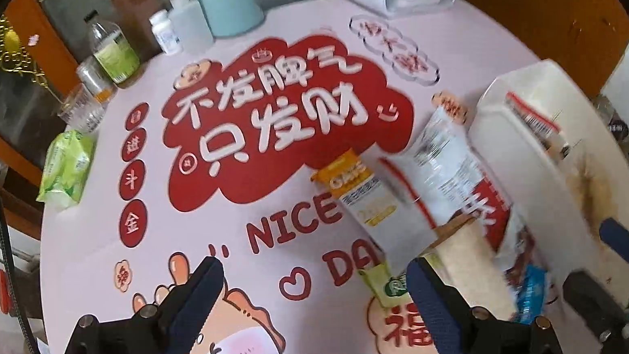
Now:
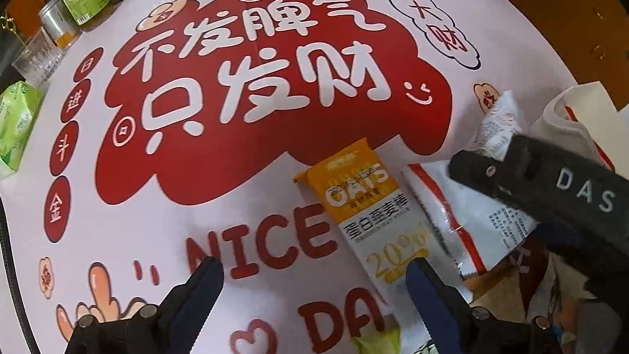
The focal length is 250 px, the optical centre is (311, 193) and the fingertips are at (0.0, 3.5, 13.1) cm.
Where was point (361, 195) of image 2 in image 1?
[351, 180]
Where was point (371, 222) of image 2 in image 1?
[360, 196]
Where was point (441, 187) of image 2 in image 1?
[402, 172]
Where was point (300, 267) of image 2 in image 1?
[320, 231]
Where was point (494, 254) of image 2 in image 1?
[445, 214]
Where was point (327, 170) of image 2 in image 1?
[329, 169]
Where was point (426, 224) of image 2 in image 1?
[394, 194]
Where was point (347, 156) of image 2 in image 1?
[341, 160]
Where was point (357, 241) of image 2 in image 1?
[354, 209]
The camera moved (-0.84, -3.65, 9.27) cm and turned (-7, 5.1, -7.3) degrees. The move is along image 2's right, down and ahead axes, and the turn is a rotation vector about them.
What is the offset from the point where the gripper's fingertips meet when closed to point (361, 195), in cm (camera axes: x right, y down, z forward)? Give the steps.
Same point in image 1: (351, 180)
Lens distortion: small
Corrected for the turn = (351, 180) rotated by (7, -5.1, 7.3) degrees = (332, 153)
Parallax in y = 153 - 195 = -42 px
Pixels from centre = 153 - 193 = -40 px
Depth = (focal length * move down - pixels from centre * move ahead) / parallax = (250 * (-3.65) - (-40) * 9.27) / (-42) = (-912.5 - (-370.8)) / (-42) = -541.7 / (-42) = 12.9 cm
Right of the camera = (x - centre x) * depth / focal length = (361 - 311) * 12.9 / 250 = 2.6 cm
Down from the camera = (y - centre y) * depth / focal length = (195 - 193) * 12.9 / 250 = 0.1 cm
Offset = (right, down, depth) - fingertips = (2.6, 0.1, 12.9) - (0.0, 3.5, 13.1) = (2.6, -3.4, -0.2) cm
Would the fingertips close on that exact spot? no
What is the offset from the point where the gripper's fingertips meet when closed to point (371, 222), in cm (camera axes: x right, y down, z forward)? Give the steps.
Same point in image 1: (360, 196)
Lens distortion: small
Corrected for the turn = (360, 196) rotated by (7, -5.1, 7.3) degrees = (339, 170)
Parallax in y = 170 - 222 = -52 px
Pixels from centre = 170 - 193 = -23 px
Depth = (focal length * move down - pixels from centre * move ahead) / parallax = (250 * (-3.65) - (-23) * 9.27) / (-52) = (-912.5 - (-213.21)) / (-52) = -699.29 / (-52) = 13.4 cm
Right of the camera = (x - centre x) * depth / focal length = (371 - 311) * 13.4 / 250 = 3.2 cm
Down from the camera = (y - centre y) * depth / focal length = (222 - 193) * 13.4 / 250 = 1.6 cm
Offset = (right, down, depth) - fingertips = (3.2, 1.6, 13.4) - (0.0, 3.5, 13.1) = (3.2, -1.9, 0.3) cm
Would the fingertips close on that exact spot? maybe
